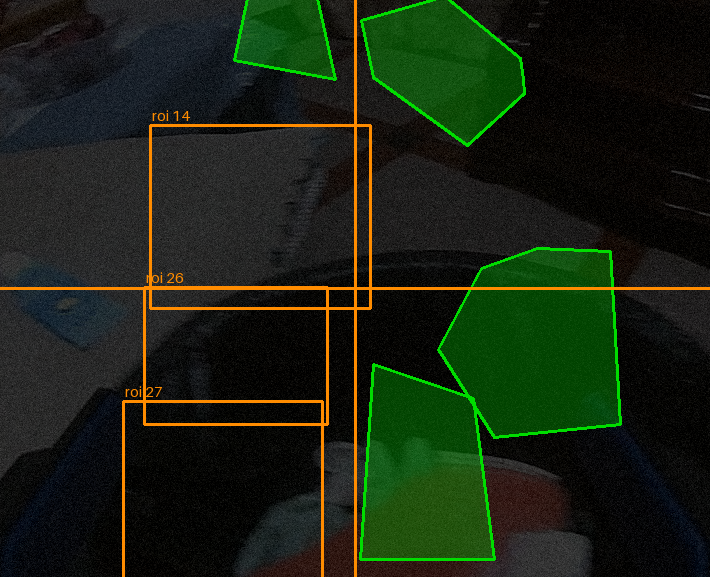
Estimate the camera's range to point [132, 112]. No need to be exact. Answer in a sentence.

Seen from the camera, point [132, 112] lies at a depth of 69 cm.

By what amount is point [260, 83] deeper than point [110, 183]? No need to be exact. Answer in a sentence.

The range offset of point [260, 83] beyond point [110, 183] is 52 cm.

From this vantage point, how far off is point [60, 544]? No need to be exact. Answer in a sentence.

Point [60, 544] sits 7 cm from the camera.

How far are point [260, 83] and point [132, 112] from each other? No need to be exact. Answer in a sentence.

Point [260, 83] and point [132, 112] sit about 42 cm from each other.

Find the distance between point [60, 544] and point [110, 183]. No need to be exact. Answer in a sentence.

Point [60, 544] and point [110, 183] are 52 cm apart.

